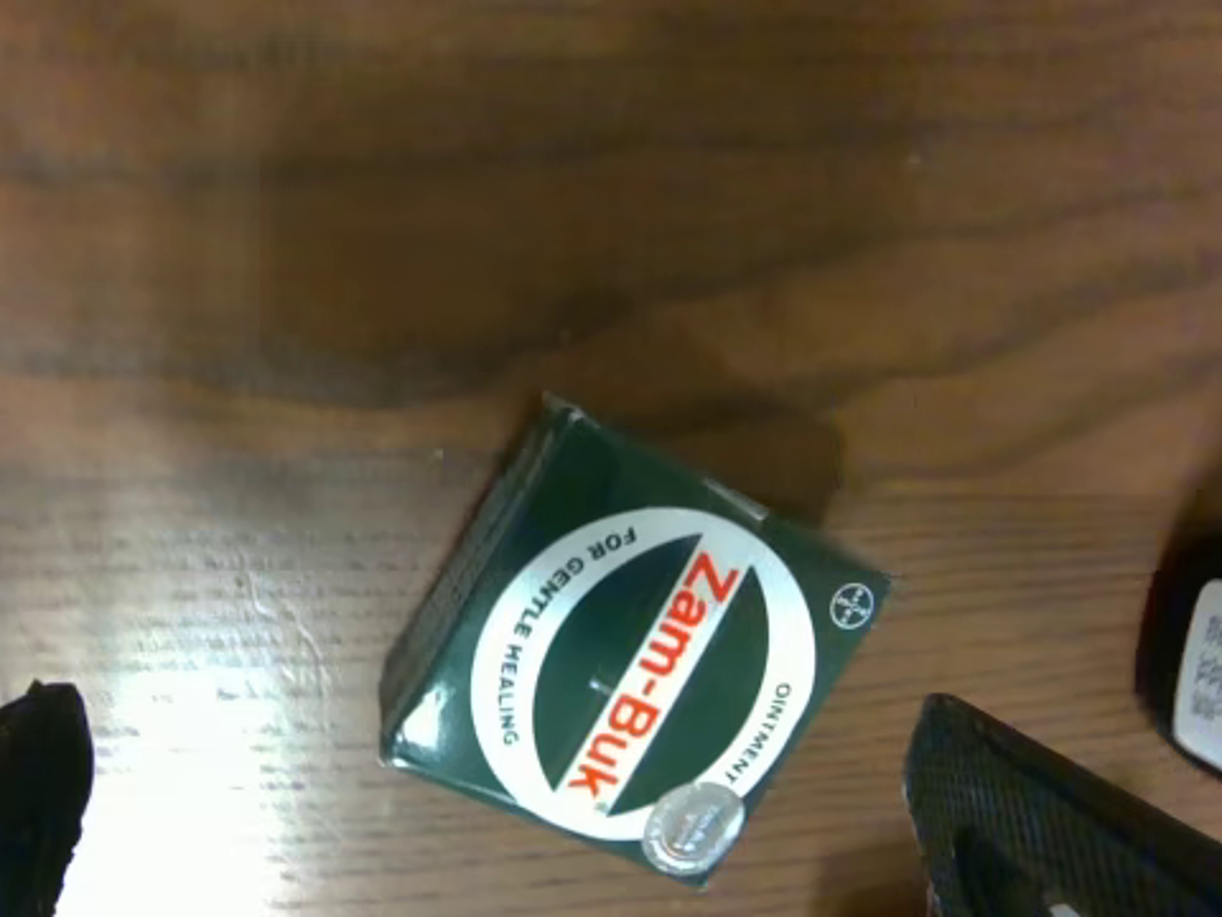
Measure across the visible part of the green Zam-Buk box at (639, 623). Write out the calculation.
Actual span: about 6.0 cm
Opposite edges: (534, 819), (715, 483)
Span in pixels = sqrt((715 - 534)^2 + (819 - 483)^2) = 382 px
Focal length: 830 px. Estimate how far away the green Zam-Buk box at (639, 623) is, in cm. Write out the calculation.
Depth = focal length * actual span / span in pixels = 830 * 6.0 / 382 = 13.0 cm
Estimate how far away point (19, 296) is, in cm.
12.8
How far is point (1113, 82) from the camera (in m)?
0.150
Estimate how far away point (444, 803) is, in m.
0.155
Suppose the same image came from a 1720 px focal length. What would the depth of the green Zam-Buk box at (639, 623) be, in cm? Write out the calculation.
Depth = focal length * actual span / span in pixels = 1720 * 6.0 / 382 = 27.0 cm
